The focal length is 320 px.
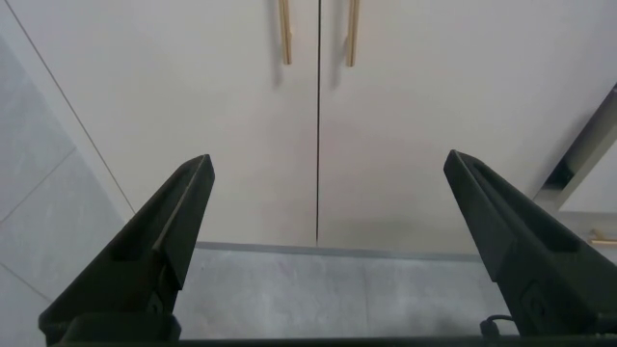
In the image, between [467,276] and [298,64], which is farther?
[467,276]

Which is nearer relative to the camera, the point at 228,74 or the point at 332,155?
the point at 228,74

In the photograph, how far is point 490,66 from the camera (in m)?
0.395

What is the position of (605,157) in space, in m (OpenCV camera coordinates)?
(0.428, -0.028, 0.437)

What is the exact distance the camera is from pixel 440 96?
428 mm

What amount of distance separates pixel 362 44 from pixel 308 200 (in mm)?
294

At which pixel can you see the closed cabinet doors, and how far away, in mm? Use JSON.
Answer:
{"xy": [435, 145], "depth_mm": 485}

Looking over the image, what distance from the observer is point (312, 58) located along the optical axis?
0.398m

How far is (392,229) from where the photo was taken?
0.632 m

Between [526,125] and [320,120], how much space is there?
307 mm

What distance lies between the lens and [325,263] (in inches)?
30.08

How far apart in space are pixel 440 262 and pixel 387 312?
0.644 ft

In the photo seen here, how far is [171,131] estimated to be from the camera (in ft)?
1.591

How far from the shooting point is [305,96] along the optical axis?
436mm

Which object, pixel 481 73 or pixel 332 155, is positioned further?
pixel 332 155

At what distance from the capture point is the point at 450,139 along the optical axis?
477mm

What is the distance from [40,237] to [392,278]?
2.257 ft

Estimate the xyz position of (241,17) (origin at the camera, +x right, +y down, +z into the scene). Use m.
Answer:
(-0.079, -0.190, 0.366)
